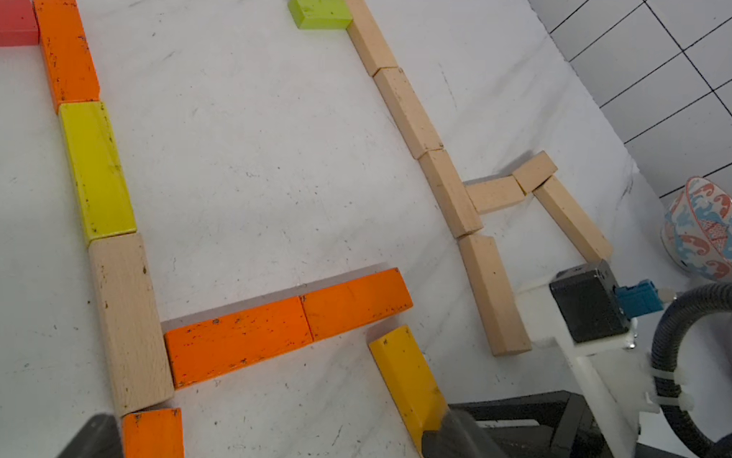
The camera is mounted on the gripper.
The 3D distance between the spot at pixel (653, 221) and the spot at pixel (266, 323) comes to fifty-three centimetres.
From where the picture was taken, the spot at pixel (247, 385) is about twenty-nine centimetres away.
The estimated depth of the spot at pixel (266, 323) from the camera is thirty centimetres.
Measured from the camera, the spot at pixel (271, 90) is thirty-nine centimetres away.
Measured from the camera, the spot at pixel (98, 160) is twenty-seven centimetres away.
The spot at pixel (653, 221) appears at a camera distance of sixty-six centimetres.
